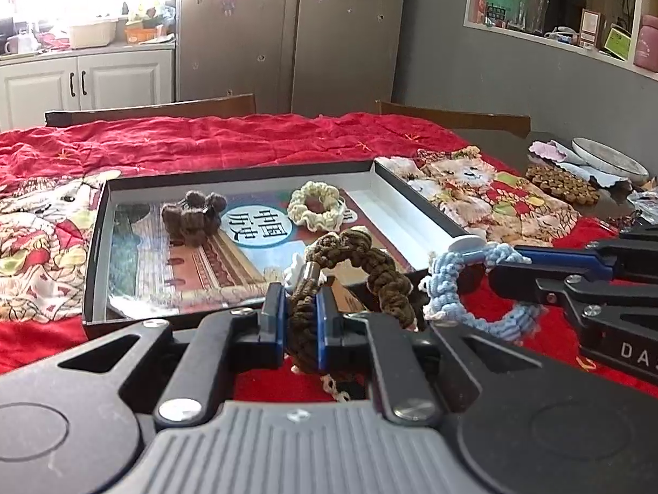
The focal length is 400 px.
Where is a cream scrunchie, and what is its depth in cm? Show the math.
Position in the image: (329, 220)
Endpoints: (290, 199), (343, 214)
Size in the image = sqrt((343 - 290)^2 + (214 - 199)^2) = 55 px
True size ≈ 5.6 cm
Distance from the camera = focal length * true size / size in the image = 400 * 5.6 / 55 = 40.7 cm
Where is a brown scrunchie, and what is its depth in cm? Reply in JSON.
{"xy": [353, 245], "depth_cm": 17.9}
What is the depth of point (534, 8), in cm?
108.8
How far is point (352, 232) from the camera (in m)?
0.183
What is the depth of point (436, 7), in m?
1.422
